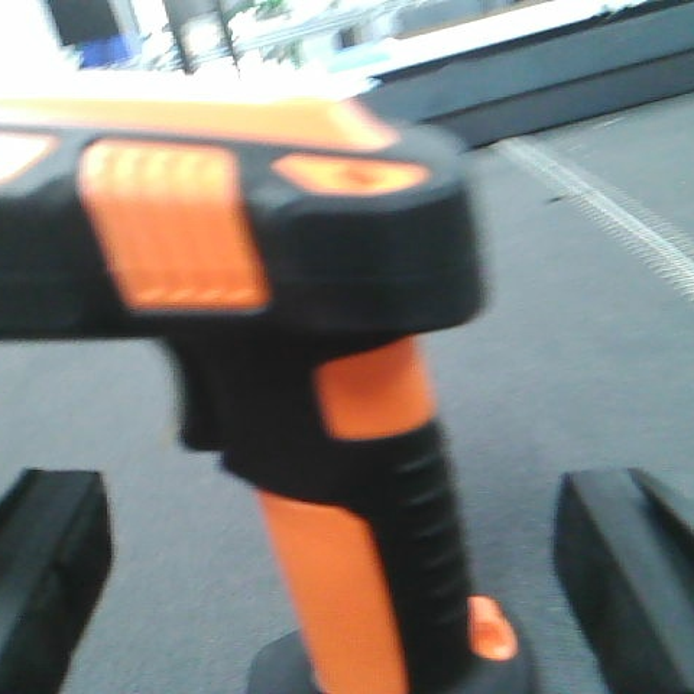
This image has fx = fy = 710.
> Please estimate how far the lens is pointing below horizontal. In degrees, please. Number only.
27
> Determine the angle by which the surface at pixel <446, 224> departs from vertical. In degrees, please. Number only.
2
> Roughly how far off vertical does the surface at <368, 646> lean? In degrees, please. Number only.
1
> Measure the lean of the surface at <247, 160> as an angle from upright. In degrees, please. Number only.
63
